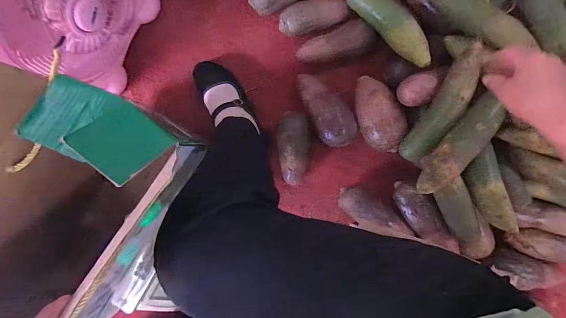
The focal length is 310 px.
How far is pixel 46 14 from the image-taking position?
1.614 ft

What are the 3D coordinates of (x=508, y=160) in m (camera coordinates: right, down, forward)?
(0.418, 0.002, 0.552)

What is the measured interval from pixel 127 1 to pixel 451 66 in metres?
0.656

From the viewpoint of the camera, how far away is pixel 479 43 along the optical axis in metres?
0.523

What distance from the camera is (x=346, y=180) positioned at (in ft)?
2.239

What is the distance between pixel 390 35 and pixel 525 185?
1.260ft

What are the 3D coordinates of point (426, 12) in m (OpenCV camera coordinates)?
(0.282, -0.287, 0.578)

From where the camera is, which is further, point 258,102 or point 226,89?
point 258,102

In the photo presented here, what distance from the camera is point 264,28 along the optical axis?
710 mm

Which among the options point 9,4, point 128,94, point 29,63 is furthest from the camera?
point 128,94

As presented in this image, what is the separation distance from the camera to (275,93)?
2.241 ft

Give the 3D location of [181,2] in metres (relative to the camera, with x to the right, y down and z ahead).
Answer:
(-0.233, -0.365, 0.705)

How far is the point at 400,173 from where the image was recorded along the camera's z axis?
0.649 meters

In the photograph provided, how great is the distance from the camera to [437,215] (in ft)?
1.932

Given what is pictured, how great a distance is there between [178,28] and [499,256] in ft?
2.772

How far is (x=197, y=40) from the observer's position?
2.324 feet

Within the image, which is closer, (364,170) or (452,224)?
(452,224)

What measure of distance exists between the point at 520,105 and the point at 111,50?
2.314 ft

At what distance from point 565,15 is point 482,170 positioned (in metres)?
0.291

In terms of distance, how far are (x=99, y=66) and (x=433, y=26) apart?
657 millimetres

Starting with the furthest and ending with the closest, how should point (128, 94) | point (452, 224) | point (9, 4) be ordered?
point (128, 94) > point (452, 224) > point (9, 4)

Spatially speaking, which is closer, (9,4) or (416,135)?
(9,4)

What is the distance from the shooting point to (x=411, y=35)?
0.553 m
